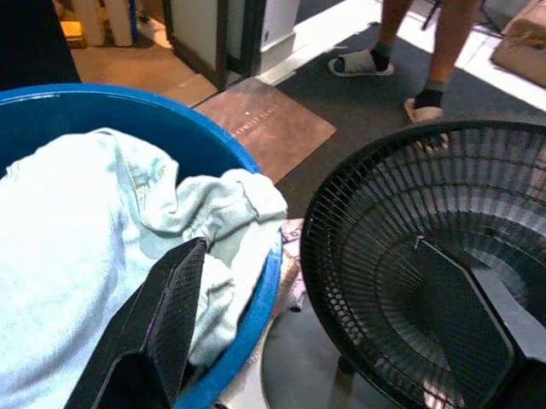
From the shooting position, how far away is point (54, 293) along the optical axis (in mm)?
199

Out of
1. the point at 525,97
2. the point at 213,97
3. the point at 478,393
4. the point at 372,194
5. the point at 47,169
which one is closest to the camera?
the point at 478,393

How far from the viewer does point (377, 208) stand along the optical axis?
31.8cm

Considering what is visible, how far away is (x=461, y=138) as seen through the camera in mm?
247

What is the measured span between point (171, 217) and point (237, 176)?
0.060 m

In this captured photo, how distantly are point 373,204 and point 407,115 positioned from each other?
95.5cm

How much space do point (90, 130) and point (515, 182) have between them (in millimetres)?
365

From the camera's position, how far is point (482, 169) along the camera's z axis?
0.250 meters

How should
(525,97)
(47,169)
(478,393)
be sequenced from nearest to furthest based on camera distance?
(478,393), (47,169), (525,97)

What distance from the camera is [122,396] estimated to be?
0.215 feet

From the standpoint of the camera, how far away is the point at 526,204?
24.4cm

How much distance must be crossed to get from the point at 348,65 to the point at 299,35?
0.269 meters

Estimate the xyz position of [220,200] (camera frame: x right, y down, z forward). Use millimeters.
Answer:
(-39, -1, 252)

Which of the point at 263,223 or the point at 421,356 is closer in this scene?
the point at 263,223

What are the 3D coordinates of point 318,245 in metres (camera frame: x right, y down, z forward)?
(0.048, 0.047, 0.376)

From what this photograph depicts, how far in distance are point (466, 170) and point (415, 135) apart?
45 mm

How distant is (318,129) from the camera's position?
1047mm

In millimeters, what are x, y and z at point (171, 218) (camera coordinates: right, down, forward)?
(-80, 13, 269)

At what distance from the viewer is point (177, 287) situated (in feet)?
0.283

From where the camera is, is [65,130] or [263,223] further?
[65,130]

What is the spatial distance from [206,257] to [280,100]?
0.929m

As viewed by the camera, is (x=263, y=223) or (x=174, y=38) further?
(x=174, y=38)

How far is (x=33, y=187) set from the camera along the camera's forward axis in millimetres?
243
